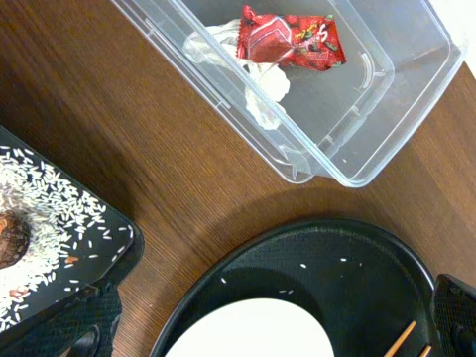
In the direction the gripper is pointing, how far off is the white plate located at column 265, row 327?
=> 15.5 centimetres
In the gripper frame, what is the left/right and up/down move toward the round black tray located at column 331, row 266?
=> 5.9 centimetres to the right and 17.2 centimetres down
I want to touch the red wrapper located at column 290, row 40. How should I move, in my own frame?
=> 1.0 centimetres to the right, 5.7 centimetres up and 25.9 centimetres forward
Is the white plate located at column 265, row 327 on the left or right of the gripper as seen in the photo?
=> left
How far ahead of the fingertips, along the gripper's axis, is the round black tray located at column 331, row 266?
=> 20.8 centimetres
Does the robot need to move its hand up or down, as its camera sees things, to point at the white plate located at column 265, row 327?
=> down
